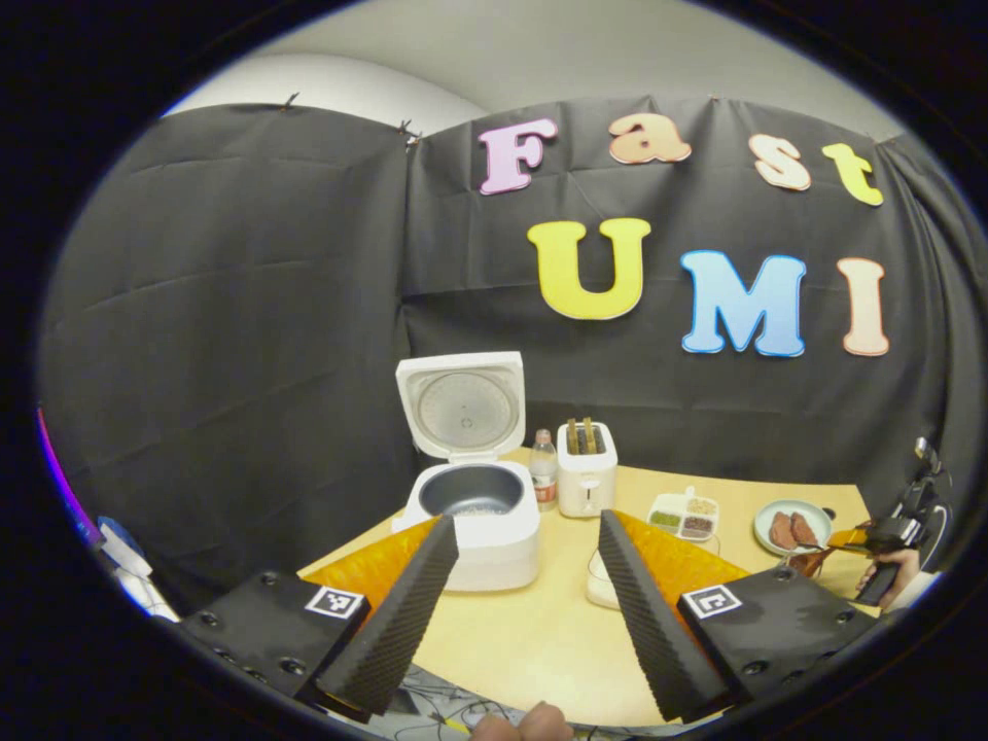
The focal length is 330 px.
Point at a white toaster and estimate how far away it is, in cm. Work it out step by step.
Position in the image: (588, 471)
Edge pixels: (558, 471), (616, 468)
Span in pixels = sqrt((616 - 558)^2 + (471 - 468)^2) = 58 px
Actual span ≈ 12.7 cm
Distance from the camera = focal length * actual span / span in pixels = 330 * 12.7 / 58 = 72.3 cm
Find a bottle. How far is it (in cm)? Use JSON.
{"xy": [541, 466], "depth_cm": 74.1}
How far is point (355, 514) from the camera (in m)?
0.986
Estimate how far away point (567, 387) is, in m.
1.049
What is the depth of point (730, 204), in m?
0.685
